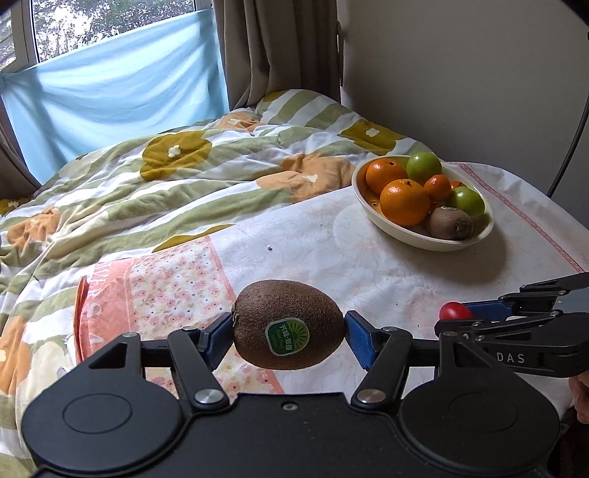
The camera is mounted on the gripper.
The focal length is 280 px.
[request] When you look at this photo, can you tell me which of the two, the point at <475, 91> or the point at <427, 99>, is positioned farther away from the camera that took it? Answer in JSON.
[reply] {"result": "point at <427, 99>"}
[request] When you look at this photo, can you tell me which of the two, the point at <315, 428> or the point at <220, 175>, is positioned farther away from the camera that took it? Answer in JSON.
[reply] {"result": "point at <220, 175>"}
[request] When you look at this photo, can you tell me which of the two, the point at <394, 138> or the point at <327, 354>, is positioned farther away from the camera that took it? Answer in JSON.
[reply] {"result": "point at <394, 138>"}
